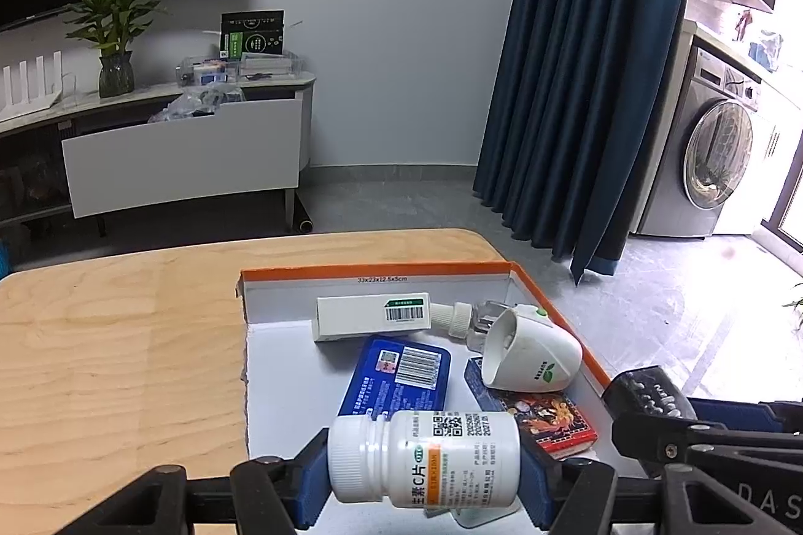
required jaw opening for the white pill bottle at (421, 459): 2.9 centimeters
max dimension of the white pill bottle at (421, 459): 5.5 centimeters
